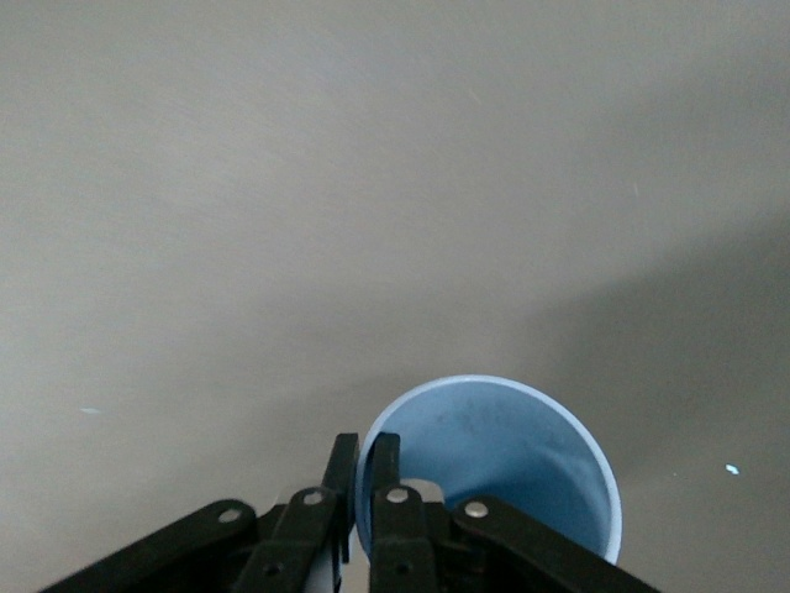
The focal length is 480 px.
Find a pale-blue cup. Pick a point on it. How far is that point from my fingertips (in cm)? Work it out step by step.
Where the fingertips would meet: pixel (368, 482), depth ≈ 16.4 cm
Pale-blue cup: pixel (494, 463), depth ≈ 18.3 cm
Forward = object depth − fingertip depth = 18.3 − 16.4 = 1.9 cm
Right of the fingertips ≈ 4.7 cm
Down from the fingertips ≈ 0.0 cm
Total distance = √(forward² + right² + down²) = √(1.9² + 4.7² + 0.0²) = 5.1 cm
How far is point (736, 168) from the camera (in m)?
0.206
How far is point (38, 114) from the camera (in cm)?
26.7
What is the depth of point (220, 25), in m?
0.229
